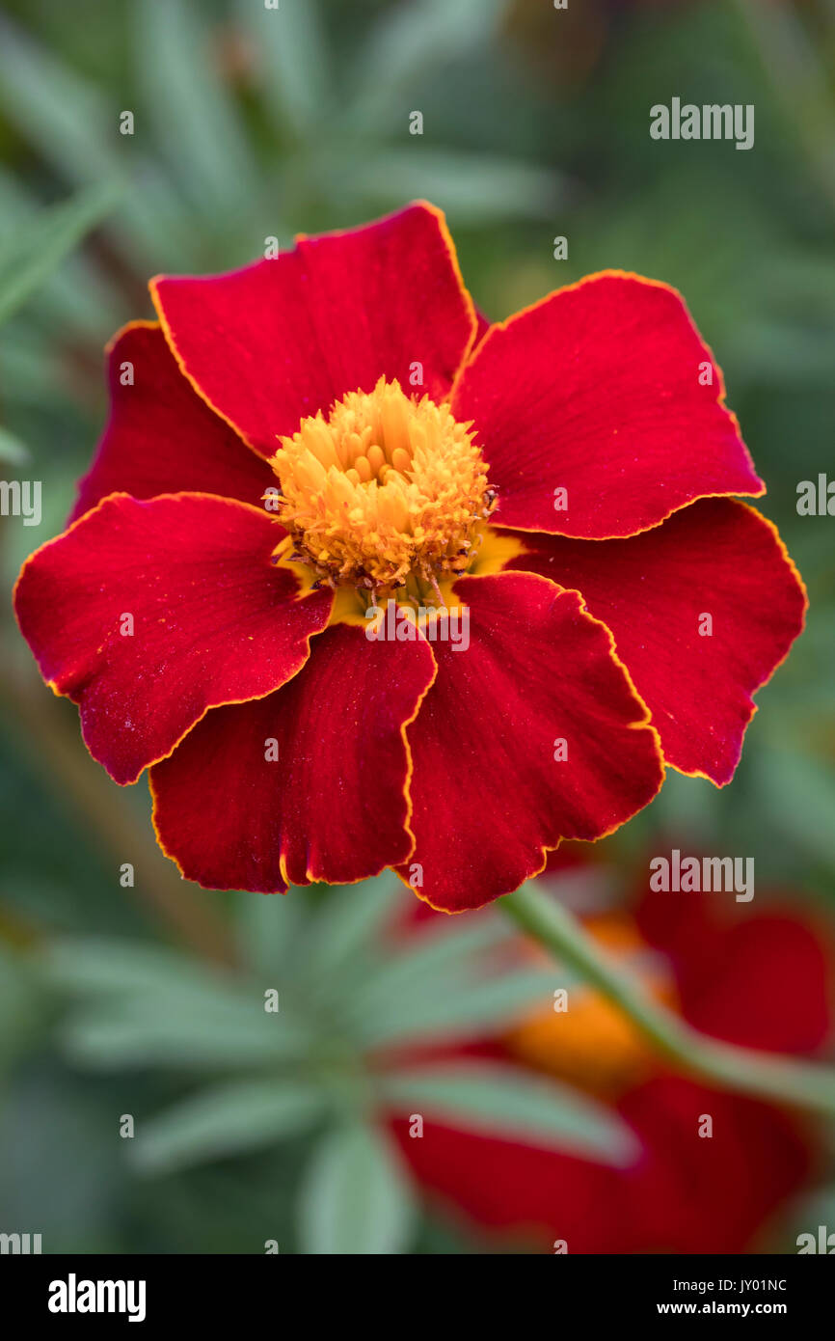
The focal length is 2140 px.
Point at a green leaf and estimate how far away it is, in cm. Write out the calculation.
Position in the image: (511, 1108)
Opposite edges: (382, 1076), (634, 1137)
Size in the image = √((634 − 382)² + (1137 − 1076)²) = 259 px
Real size ≈ 2.0 cm
Depth = focal length × real size ÷ size in the image = 2140 × 2.0 ÷ 259 = 16.5 cm
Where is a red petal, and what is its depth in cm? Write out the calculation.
Position in the image: (516, 742)
Opposite edges: (473, 905), (567, 591)
Size in the image = √((567 − 473)² + (905 − 591)²) = 328 px
Real size ≈ 1.7 cm
Depth = focal length × real size ÷ size in the image = 2140 × 1.7 ÷ 328 = 11.1 cm
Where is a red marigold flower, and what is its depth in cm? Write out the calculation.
Position in the image: (429, 521)
Opposite edges: (16, 601), (777, 542)
Size in the image = √((777 − 16)² + (601 − 542)²) = 763 px
Real size ≈ 4.2 cm
Depth = focal length × real size ÷ size in the image = 2140 × 4.2 ÷ 763 = 11.8 cm
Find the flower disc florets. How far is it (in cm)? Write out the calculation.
Position in the image: (384, 492)
Opposite edges: (274, 468), (488, 514)
Size in the image = √((488 − 274)² + (514 − 468)²) = 219 px
Real size ≈ 1.2 cm
Depth = focal length × real size ÷ size in the image = 2140 × 1.2 ÷ 219 = 11.7 cm
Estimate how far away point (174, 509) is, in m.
0.119
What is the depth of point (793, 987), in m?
0.191
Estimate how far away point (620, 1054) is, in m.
0.195
